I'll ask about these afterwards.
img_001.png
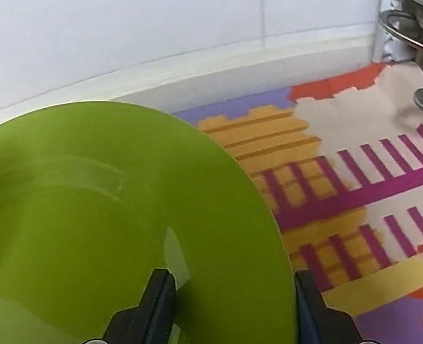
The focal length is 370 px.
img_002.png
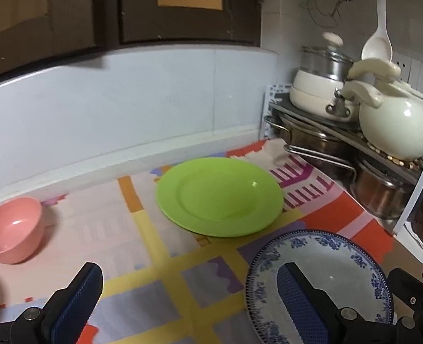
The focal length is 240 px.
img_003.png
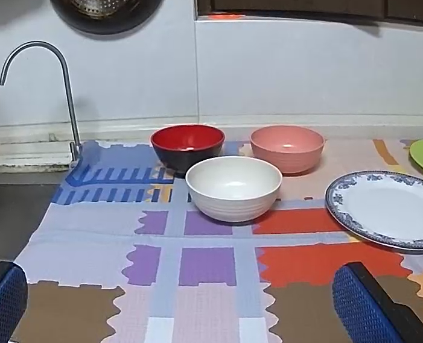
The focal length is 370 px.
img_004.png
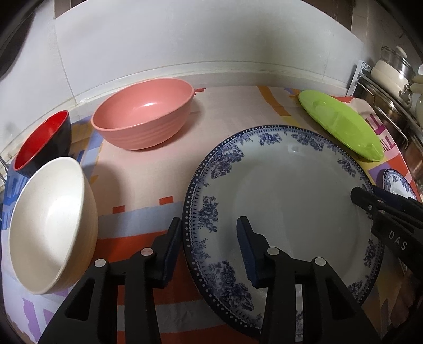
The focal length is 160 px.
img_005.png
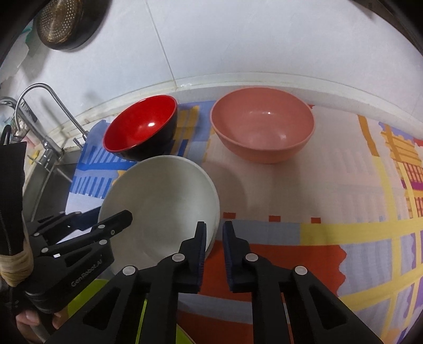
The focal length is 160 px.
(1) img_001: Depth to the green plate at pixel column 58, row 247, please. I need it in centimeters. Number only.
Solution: 15.1
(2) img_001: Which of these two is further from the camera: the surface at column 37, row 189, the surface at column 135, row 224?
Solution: surface at column 37, row 189
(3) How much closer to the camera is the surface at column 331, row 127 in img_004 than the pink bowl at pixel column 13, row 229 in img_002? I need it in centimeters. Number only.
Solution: 6.5
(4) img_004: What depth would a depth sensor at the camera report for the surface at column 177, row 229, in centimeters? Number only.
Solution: 9.9
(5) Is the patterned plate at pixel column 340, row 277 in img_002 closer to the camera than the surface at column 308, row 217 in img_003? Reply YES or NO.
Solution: YES
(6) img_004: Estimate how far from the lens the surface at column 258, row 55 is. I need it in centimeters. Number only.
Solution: 23.6
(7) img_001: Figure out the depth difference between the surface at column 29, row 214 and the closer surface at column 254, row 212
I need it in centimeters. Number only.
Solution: 4.4
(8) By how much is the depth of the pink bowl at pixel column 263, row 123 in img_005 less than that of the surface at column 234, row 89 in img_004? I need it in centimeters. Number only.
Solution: 4.7
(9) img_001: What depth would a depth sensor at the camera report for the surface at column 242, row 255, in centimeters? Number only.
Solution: 11.3
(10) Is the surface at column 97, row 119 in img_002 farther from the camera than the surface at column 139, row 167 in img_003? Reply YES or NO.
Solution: NO
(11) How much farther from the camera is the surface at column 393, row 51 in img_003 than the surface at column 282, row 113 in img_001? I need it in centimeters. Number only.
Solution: 30.6
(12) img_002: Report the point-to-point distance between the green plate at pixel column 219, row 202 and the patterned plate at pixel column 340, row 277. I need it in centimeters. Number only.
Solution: 22.8
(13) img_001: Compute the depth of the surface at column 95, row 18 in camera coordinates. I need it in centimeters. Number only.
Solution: 29.2
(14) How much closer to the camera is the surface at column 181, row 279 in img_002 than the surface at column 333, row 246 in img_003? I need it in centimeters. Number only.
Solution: 16.0
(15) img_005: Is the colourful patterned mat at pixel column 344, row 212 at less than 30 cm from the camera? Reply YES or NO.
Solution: YES
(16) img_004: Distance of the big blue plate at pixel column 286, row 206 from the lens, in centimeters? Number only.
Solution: 13.2
